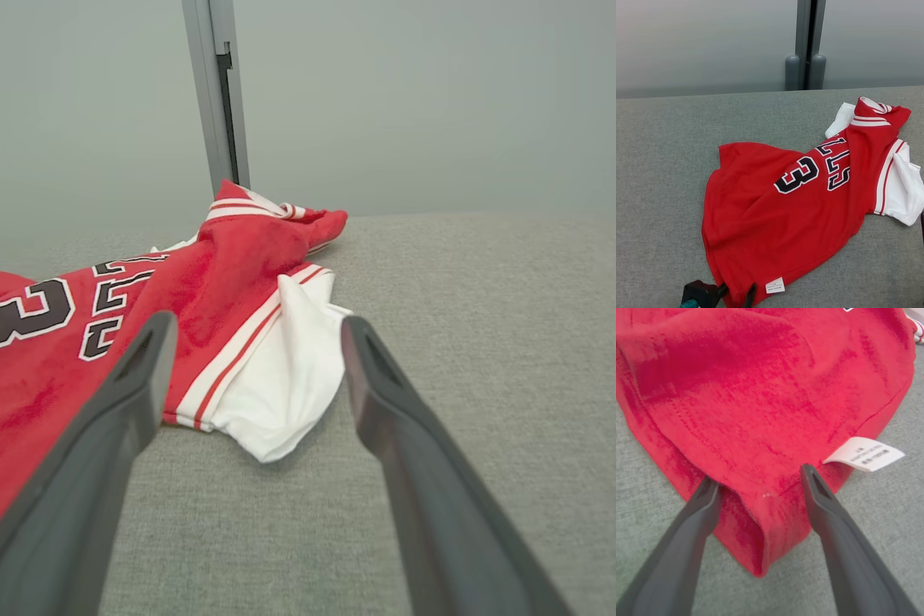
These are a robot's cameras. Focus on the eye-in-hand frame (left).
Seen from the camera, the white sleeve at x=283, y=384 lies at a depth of 221 millimeters.
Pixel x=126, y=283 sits 257 millimeters from the camera.
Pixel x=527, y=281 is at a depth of 312 millimeters.
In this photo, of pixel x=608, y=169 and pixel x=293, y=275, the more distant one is pixel x=608, y=169.
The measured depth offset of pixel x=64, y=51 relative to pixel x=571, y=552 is 384 millimeters.
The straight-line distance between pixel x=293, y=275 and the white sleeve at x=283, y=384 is 99 millimeters.
